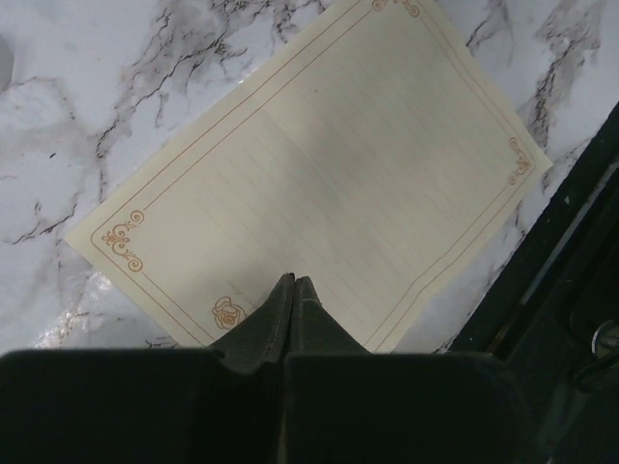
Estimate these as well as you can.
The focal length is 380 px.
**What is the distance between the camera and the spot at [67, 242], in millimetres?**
159 millimetres

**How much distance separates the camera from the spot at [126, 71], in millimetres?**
162 millimetres

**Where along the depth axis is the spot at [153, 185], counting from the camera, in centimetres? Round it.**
17 centimetres

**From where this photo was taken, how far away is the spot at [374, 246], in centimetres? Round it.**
19 centimetres

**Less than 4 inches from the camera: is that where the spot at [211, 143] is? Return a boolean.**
false

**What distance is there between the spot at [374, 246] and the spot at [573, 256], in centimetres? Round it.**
13 centimetres

